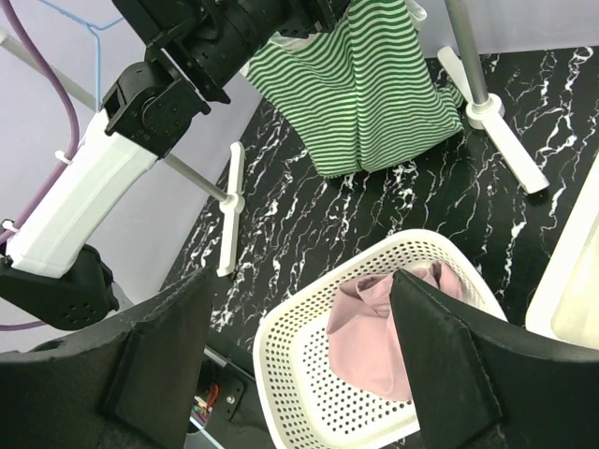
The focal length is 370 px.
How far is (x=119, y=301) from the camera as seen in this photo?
46.1cm

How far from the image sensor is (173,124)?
0.338 metres

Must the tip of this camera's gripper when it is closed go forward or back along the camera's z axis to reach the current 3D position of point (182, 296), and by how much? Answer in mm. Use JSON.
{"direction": "back", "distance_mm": 36}

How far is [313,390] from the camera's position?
602mm

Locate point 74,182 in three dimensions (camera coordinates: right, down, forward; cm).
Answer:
(-21.6, -4.3, 34.3)

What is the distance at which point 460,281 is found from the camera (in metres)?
0.512

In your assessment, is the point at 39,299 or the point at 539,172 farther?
the point at 539,172

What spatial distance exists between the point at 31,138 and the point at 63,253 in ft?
1.455

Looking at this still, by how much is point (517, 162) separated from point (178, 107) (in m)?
0.502

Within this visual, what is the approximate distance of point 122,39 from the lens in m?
0.756

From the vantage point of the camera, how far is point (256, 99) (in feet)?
3.414

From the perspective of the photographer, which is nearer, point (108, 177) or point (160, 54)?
point (160, 54)

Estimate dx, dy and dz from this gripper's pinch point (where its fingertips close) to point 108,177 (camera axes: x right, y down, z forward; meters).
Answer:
(-0.186, -0.069, 0.200)

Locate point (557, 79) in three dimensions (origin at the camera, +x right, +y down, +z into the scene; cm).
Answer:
(42.6, -25.1, 60.7)

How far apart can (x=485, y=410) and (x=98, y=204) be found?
1.257ft

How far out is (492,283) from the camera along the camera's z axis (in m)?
0.532

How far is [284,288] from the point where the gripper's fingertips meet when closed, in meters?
0.586

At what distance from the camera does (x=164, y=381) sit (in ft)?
0.323

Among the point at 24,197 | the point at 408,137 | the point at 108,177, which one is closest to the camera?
the point at 108,177

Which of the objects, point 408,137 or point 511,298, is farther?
point 408,137

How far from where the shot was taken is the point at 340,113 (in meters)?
0.577

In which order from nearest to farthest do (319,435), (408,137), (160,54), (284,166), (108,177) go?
(160,54), (108,177), (319,435), (408,137), (284,166)

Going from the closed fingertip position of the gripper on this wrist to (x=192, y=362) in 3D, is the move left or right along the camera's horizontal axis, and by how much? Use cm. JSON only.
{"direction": "left", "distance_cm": 3.5}

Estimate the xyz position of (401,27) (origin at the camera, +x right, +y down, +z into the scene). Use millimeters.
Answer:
(121, -248, 448)

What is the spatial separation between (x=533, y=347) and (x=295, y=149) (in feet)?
2.747

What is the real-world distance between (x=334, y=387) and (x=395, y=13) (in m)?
0.539

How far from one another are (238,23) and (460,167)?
0.459 metres
